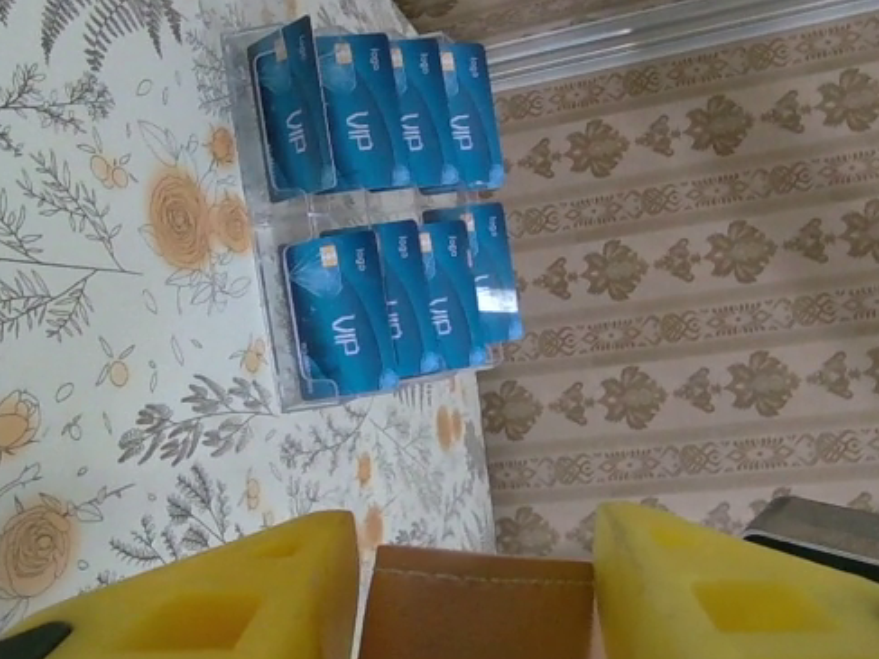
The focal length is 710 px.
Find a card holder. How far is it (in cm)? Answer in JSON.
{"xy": [475, 634], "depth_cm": 9.2}
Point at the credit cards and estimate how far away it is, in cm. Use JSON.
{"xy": [399, 273], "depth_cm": 39.1}
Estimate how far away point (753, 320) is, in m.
0.731
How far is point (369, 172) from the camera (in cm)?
38.8
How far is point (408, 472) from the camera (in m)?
0.527
